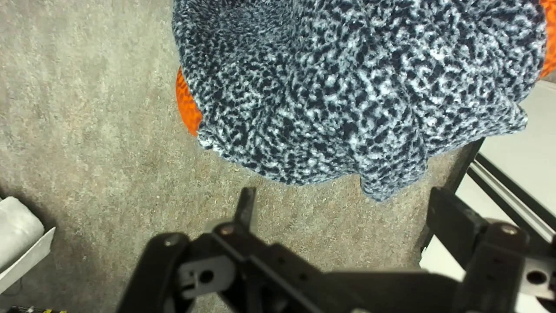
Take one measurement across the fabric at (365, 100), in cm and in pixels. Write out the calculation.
Physical size ≈ 32.9 cm
Edge pixels: (194, 100), (521, 100)
Apparent size = 521 - 194 = 327 px
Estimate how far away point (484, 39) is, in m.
0.285
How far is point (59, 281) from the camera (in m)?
1.946
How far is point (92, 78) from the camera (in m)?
1.386
